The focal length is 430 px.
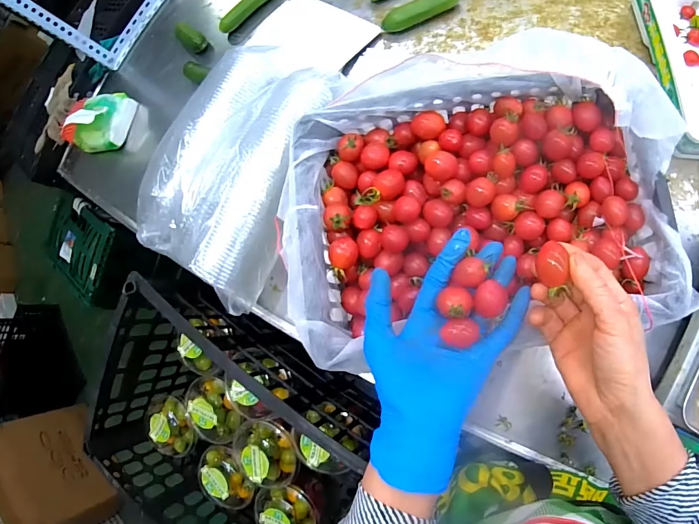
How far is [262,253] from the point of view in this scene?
1.680ft

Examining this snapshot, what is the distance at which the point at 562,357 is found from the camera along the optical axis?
284 mm

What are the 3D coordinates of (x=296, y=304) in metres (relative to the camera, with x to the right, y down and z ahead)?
(-0.051, 0.039, 0.405)

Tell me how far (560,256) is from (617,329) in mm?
67

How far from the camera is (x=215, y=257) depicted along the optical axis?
49.5 cm

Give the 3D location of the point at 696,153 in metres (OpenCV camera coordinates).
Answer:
(0.423, -0.161, 0.395)

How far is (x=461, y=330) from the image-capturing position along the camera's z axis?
11.92 inches

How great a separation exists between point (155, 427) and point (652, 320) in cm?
78.1

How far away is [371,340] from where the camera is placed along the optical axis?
1.003 feet

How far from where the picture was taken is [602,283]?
0.25 m

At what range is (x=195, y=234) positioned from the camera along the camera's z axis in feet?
1.59

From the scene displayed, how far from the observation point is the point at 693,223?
1.370 feet

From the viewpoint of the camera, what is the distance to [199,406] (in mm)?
656

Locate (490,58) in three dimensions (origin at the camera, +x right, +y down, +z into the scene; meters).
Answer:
(0.116, -0.194, 0.350)
